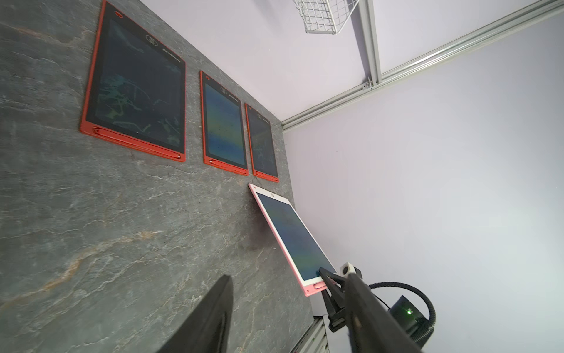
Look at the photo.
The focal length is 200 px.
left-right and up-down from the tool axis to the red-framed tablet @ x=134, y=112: 23.4 cm to the left; 3.0 cm up.
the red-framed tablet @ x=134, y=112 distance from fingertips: 34.6 cm.
